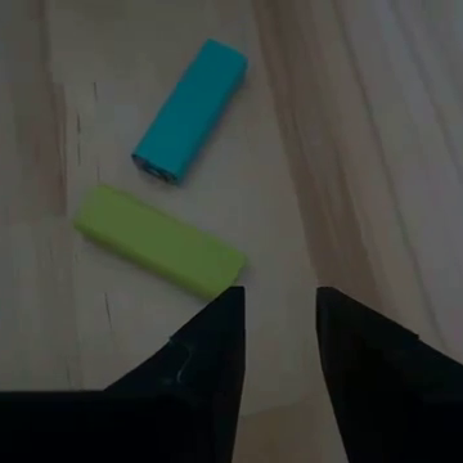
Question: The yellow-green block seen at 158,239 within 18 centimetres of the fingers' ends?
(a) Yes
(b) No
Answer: a

